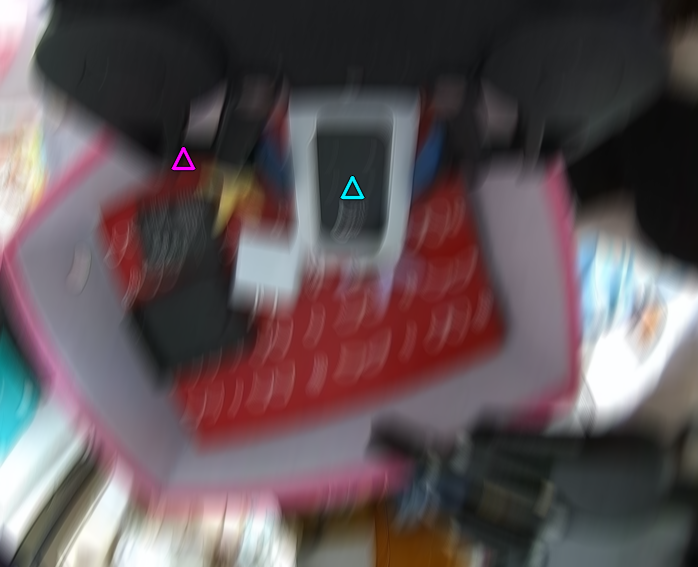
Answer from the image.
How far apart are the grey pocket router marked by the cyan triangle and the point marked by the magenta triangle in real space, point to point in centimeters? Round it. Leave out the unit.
7
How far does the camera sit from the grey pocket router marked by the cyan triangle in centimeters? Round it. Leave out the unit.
13
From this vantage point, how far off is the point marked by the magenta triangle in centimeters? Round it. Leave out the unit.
8
